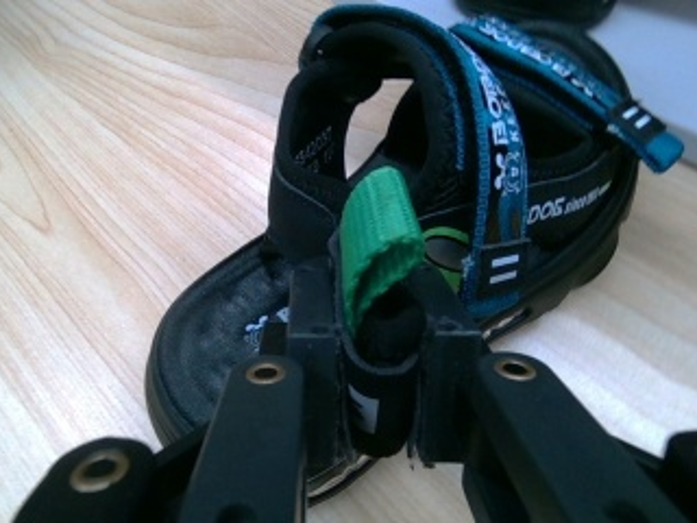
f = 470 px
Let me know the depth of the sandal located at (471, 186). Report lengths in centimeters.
9.7 cm
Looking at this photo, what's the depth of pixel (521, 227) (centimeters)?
9.9 cm
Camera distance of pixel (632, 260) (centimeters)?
16.7 cm
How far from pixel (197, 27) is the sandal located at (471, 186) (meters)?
0.212 m
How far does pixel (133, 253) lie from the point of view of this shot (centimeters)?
17.6 cm
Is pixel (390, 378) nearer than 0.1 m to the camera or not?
yes
